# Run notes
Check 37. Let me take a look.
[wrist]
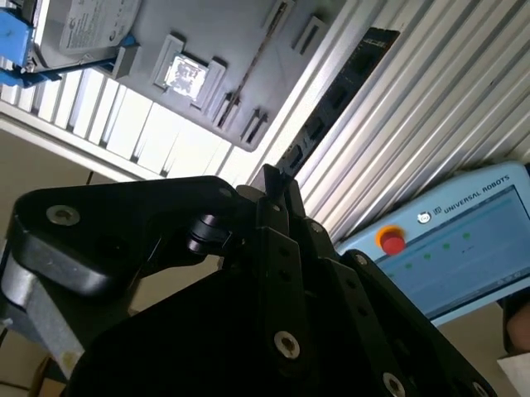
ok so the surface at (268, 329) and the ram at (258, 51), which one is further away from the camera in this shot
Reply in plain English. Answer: When the surface at (268, 329) and the ram at (258, 51) are compared by camera distance, the farther is the ram at (258, 51).
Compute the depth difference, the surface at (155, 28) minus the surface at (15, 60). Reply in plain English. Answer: The depth offset of the surface at (155, 28) relative to the surface at (15, 60) is 0.125 metres.
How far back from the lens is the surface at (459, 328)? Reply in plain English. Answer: The surface at (459, 328) sits 0.613 metres from the camera.
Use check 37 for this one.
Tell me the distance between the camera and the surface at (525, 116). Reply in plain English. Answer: The z-distance from the camera to the surface at (525, 116) is 0.378 metres.
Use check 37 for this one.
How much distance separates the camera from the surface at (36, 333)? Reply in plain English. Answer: The surface at (36, 333) appears at a camera distance of 0.072 metres.
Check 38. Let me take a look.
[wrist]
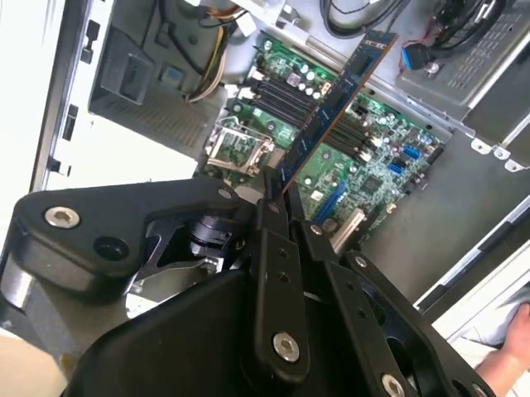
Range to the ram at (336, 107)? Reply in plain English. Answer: Relative to the camera, the ram at (336, 107) sits at a depth of 0.133 metres.
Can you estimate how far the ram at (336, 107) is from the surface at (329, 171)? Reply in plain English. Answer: The 3D distance between the surface at (329, 171) and the ram at (336, 107) comes to 0.274 metres.
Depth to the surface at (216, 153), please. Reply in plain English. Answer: The picture puts the surface at (216, 153) at a depth of 0.385 metres.
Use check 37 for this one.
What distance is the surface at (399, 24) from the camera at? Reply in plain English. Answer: Relative to the camera, the surface at (399, 24) sits at a depth of 0.330 metres.
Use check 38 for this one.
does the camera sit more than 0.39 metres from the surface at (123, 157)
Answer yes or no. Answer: No
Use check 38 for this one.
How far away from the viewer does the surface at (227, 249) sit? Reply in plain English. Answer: Seen from the camera, the surface at (227, 249) lies at a depth of 0.111 metres.
